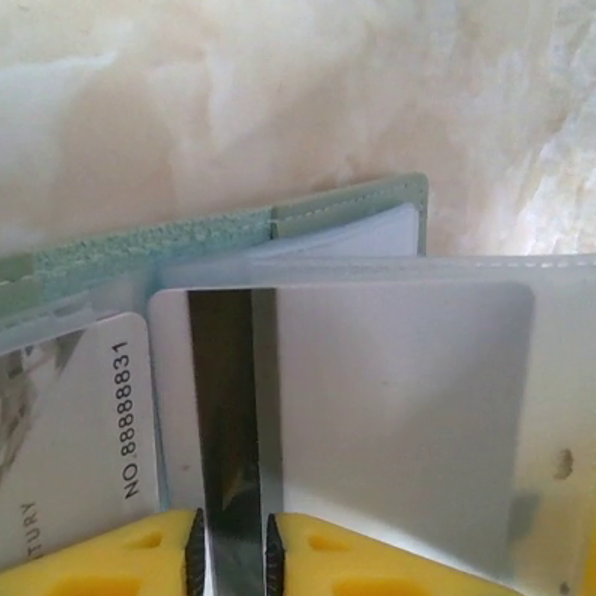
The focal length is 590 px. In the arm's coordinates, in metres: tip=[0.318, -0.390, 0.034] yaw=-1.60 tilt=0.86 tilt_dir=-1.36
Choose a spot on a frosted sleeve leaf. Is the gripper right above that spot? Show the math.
Frosted sleeve leaf: pixel (392, 410)
Spot straight below the gripper: (229, 536)
Offset right in the image: about 0.016 m
Offset up in the image: about 0.021 m
Image right, in the arm's axes = (cos(yaw), sin(yaw)) = (cos(-1.60), sin(-1.60)) = (-0.029, -1.000)
Image up, in the arm's axes = (-sin(yaw), cos(yaw)) = (1.000, -0.029)
Move = offset right * image right + offset up * image up = 0.016 * (-0.029, -1.000) + 0.021 * (1.000, -0.029) = (0.021, -0.017) m
Goal = tip + move = (0.318, -0.390) + (0.021, -0.017) = (0.339, -0.407) m
Length of the move = sqrt(0.021^2 + (-0.017)^2) = 0.027 m
Lined up (within 0.02 m)? 0.027 >= 0.02, so no
